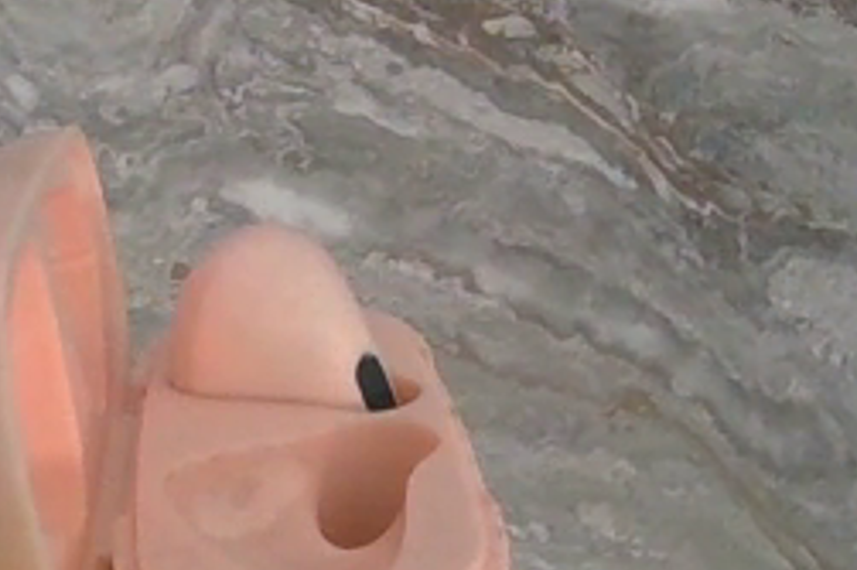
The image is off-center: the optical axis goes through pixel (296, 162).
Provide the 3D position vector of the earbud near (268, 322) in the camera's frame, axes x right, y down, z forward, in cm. (-0.2, 1.0, 8.4)
